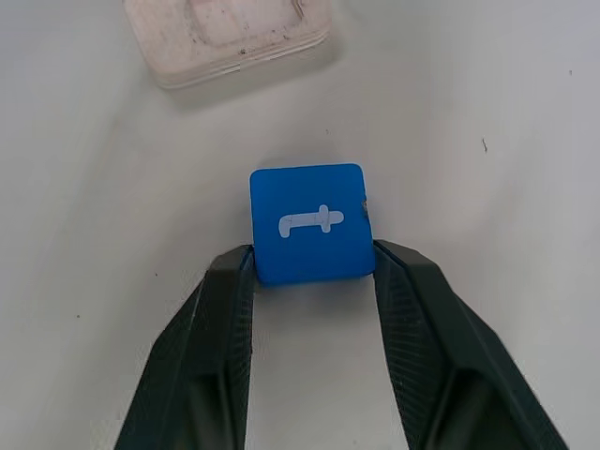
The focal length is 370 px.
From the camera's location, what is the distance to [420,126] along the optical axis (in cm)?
11.6

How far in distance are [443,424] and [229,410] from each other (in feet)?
0.122

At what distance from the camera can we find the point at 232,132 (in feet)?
0.363

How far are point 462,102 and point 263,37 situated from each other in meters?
0.066

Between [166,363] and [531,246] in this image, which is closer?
[166,363]

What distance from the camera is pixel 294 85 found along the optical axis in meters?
0.115

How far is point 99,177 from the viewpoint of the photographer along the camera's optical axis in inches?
4.19

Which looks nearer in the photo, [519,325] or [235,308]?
[235,308]

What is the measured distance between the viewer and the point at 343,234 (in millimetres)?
92

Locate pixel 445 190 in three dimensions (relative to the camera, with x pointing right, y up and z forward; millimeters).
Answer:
(46, 10, 112)

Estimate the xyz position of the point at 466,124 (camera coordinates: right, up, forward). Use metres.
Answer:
(0.055, 0.032, 0.117)

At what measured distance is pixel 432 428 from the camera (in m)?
0.064

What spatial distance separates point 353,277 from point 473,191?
0.051 meters

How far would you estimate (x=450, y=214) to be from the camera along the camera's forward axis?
0.110 metres

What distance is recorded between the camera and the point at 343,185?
96 millimetres

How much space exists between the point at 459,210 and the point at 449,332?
0.193ft

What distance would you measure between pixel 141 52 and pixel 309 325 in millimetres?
94

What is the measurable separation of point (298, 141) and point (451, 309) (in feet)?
0.220

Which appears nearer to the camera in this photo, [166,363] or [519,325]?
[166,363]

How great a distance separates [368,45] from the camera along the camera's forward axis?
4.71 inches

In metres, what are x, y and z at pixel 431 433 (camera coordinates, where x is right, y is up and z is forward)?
(0.024, -0.037, 0.065)
